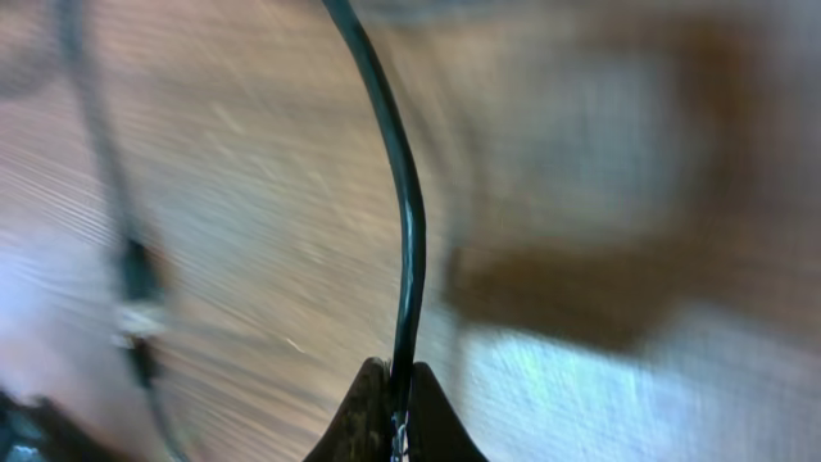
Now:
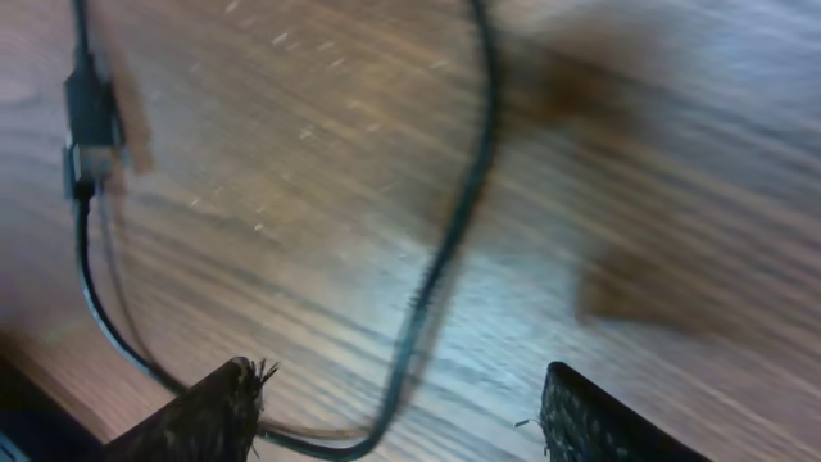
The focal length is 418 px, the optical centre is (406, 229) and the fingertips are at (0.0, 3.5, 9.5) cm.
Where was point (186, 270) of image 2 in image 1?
[244, 389]
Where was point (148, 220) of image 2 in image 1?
[202, 347]
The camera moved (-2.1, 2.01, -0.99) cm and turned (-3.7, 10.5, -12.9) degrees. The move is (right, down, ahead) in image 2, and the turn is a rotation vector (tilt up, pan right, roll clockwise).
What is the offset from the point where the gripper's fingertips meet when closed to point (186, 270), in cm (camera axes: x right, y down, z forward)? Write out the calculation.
Same point in image 1: (244, 389)
Lens distortion: small
Corrected for the turn = (244, 389) rotated by (3.7, -10.5, 12.9) degrees = (120, 321)
Parallax in x = 120 - 186 = -66 px
Pixels from centre = 120 - 406 = -286 px
Depth = (focal length * move right - pixels from centre * move ahead) / parallax = (418 * (-2.1) - (-286) * (-0.99)) / (-66) = (-877.8 - 283.14) / (-66) = -1160.94 / (-66) = 17.6 cm
Right of the camera = (x - centre x) * depth / focal length = (186 - 406) * 17.6 / 418 = -9.3 cm
Down from the camera = (y - centre y) * depth / focal length = (270 - 229) * 17.6 / 418 = 1.7 cm
From the fingertips = (right, down, depth) - fingertips = (-9.3, 1.7, 17.6) - (0.0, 3.5, 9.5) = (-9.3, -1.8, 8.1) cm
Is that point where the fingertips would close? no
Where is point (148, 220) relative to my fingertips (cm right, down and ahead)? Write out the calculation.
Same point in image 1: (202, 347)
Lens distortion: small
Corrected for the turn = (202, 347) rotated by (3.7, -10.5, 12.9) degrees = (79, 268)
Parallax in x = 79 - 148 = -69 px
Pixels from centre = 79 - 406 = -327 px
Depth = (focal length * move right - pixels from centre * move ahead) / parallax = (418 * (-2.1) - (-327) * (-0.99)) / (-69) = (-877.8 - 323.73) / (-69) = -1201.53 / (-69) = 17.4 cm
Right of the camera ~ -10.9 cm
Down from the camera ~ -0.4 cm
From the fingertips = (right, down, depth) - fingertips = (-10.9, -0.4, 17.4) - (0.0, 3.5, 9.5) = (-10.9, -3.9, 7.9) cm
Is that point where the fingertips would close? no
